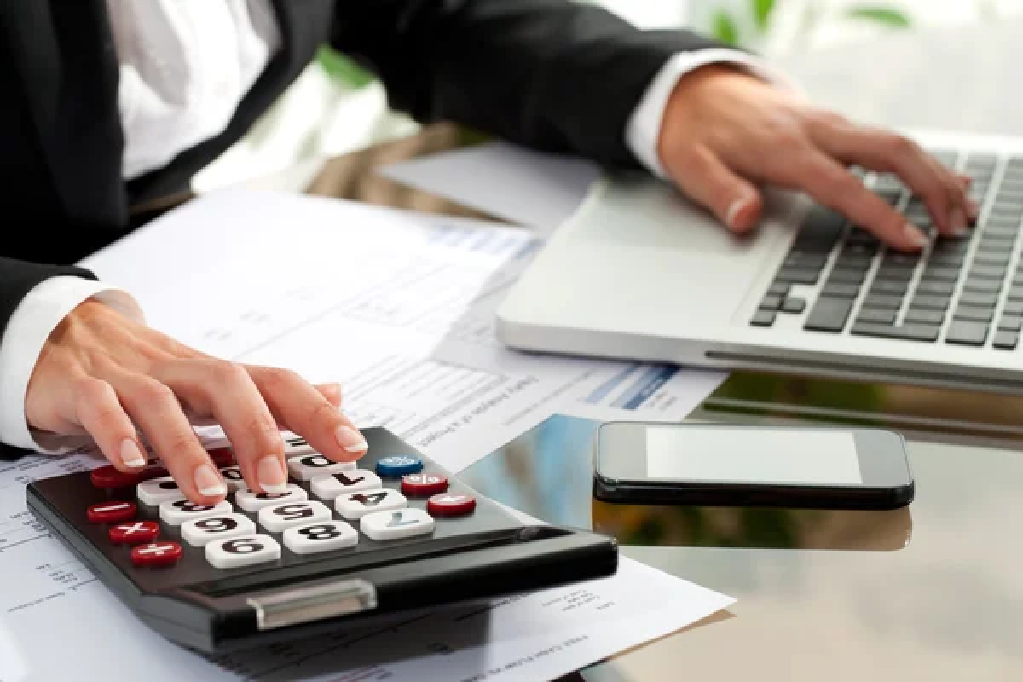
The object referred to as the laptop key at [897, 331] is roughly 3.3 cm long.
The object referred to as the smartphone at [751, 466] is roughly 10.9 cm long.
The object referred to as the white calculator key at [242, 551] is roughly 2.2 cm long.
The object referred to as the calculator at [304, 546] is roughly 17.9 cm long.
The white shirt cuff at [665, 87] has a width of 7.3 cm.
